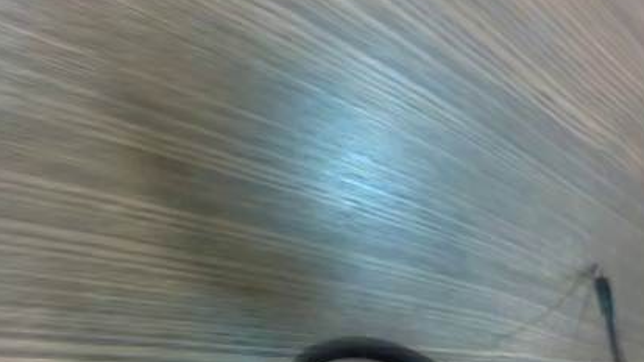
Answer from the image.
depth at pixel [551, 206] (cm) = 25.5
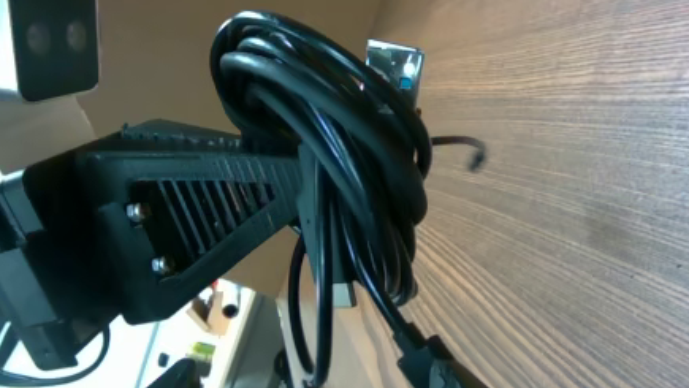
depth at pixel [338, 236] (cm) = 13.3
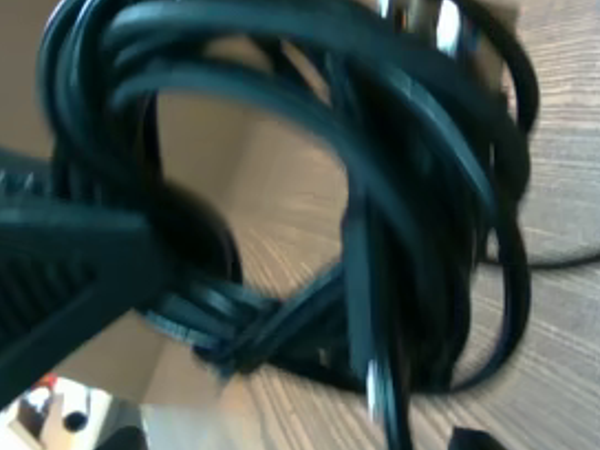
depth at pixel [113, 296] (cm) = 14.2
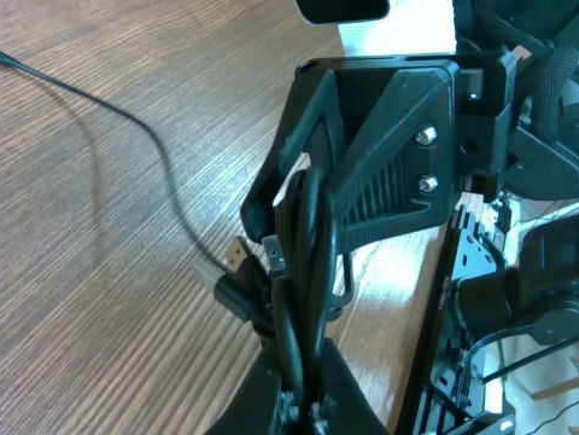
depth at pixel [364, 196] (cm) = 13.9
